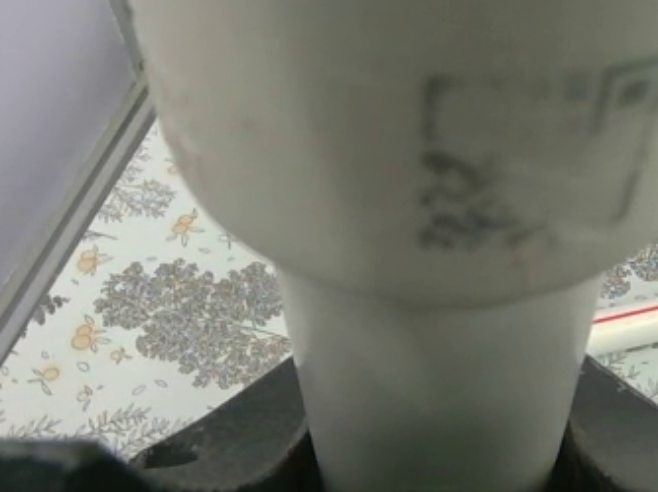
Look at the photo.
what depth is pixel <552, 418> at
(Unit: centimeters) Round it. 7
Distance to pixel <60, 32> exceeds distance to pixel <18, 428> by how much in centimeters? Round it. 15
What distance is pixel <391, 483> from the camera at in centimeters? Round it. 8
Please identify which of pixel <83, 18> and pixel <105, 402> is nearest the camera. pixel <105, 402>
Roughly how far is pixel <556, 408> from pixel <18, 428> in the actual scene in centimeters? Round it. 42
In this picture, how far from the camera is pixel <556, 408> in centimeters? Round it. 7
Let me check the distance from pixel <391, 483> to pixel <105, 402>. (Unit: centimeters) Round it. 40
